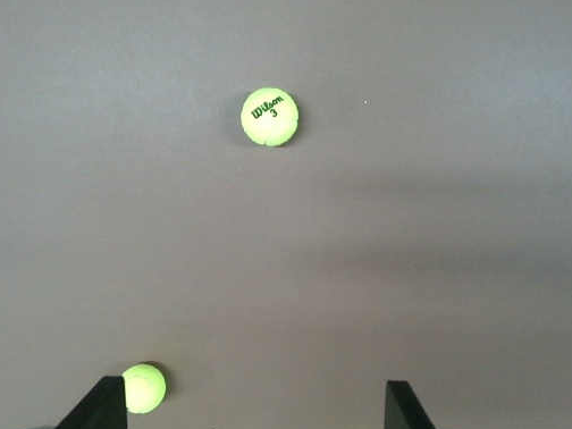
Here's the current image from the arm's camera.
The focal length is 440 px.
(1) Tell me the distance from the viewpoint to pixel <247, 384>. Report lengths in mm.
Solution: 647mm
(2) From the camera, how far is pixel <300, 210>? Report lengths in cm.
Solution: 59.6cm
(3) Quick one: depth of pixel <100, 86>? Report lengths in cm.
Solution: 57.0cm
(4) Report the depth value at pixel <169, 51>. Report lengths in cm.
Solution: 56.0cm
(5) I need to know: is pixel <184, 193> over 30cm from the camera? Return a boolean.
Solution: true
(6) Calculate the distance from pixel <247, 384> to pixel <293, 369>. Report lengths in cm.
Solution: 7.3cm
